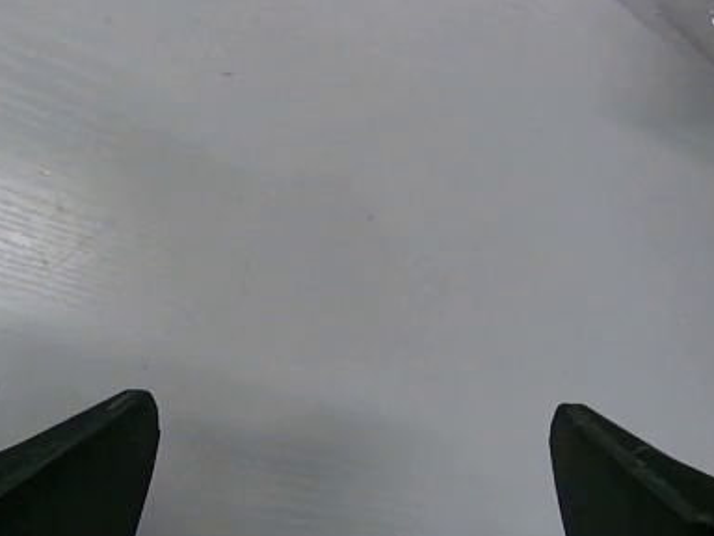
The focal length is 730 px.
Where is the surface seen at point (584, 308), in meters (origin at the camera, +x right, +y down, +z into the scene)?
(0.099, 0.017, 0.314)

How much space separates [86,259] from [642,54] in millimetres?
258

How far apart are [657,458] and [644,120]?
0.263 metres

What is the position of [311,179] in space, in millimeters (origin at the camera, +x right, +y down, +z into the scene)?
(-16, -31, 264)

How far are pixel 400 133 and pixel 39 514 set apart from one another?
0.689 feet

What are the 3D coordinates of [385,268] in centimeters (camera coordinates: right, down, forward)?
(1.1, 0.1, 27.4)

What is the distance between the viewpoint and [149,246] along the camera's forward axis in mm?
239

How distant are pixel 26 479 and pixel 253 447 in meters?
0.157

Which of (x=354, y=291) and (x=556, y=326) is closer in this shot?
(x=354, y=291)

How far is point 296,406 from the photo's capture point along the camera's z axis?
0.840 feet

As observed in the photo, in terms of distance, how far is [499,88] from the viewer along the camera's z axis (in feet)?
0.989

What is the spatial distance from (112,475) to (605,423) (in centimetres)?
8.6

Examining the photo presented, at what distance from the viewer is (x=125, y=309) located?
234 mm

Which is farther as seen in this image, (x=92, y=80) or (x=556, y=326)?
(x=556, y=326)

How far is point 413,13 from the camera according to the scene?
28.7cm

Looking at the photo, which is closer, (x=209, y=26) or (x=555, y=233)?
(x=209, y=26)

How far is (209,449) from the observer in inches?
9.53

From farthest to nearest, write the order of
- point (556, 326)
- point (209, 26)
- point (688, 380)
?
1. point (688, 380)
2. point (556, 326)
3. point (209, 26)

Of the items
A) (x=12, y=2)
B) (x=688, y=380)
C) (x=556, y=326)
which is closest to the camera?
(x=12, y=2)

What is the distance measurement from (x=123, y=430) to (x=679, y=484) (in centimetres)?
9.3

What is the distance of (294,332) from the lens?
258 millimetres

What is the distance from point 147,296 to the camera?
23.7 cm

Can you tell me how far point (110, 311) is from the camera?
23.2cm
